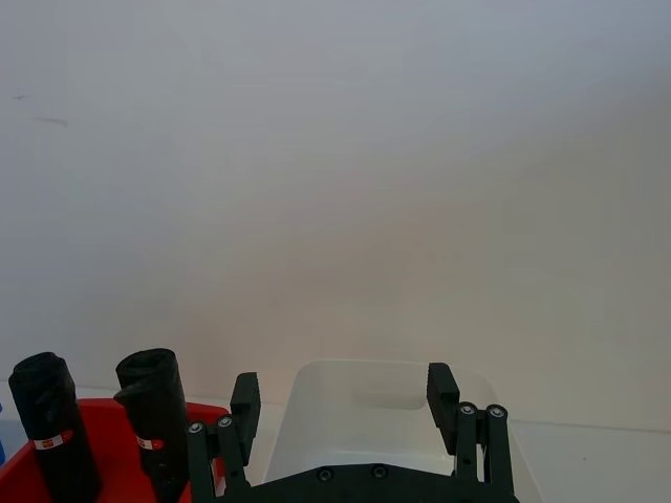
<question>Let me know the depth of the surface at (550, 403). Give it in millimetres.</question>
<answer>That's 484mm.</answer>
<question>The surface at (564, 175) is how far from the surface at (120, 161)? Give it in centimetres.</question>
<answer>About 44.8cm.</answer>
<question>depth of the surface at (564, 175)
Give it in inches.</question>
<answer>Estimated at 15.3in.</answer>
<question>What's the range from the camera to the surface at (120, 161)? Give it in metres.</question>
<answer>Around 0.435m.</answer>
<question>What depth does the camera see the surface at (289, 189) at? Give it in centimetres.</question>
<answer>Approximately 42.5cm.</answer>
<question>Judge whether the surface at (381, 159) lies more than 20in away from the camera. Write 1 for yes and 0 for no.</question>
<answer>0</answer>
